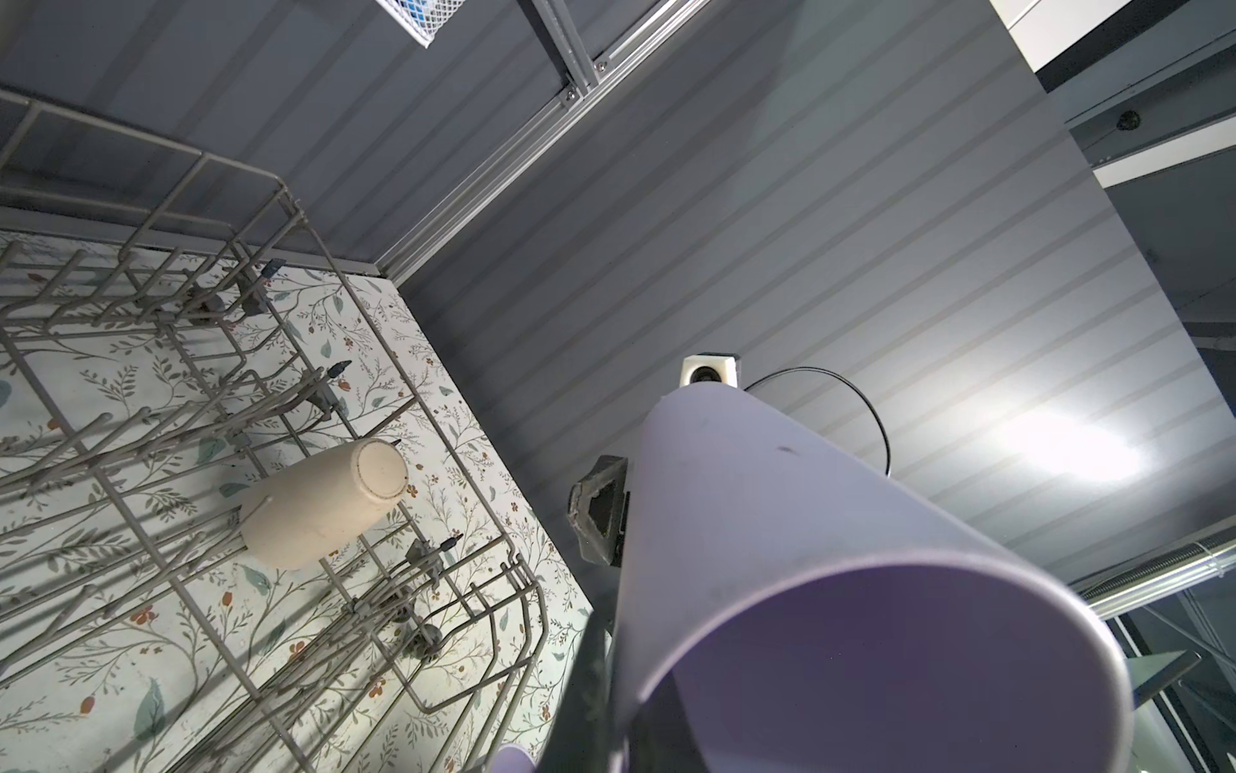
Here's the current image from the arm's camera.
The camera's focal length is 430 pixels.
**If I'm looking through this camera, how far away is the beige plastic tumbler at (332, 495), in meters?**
Its depth is about 0.320 meters.

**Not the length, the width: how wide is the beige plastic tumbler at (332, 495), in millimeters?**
Probably around 68 millimeters.

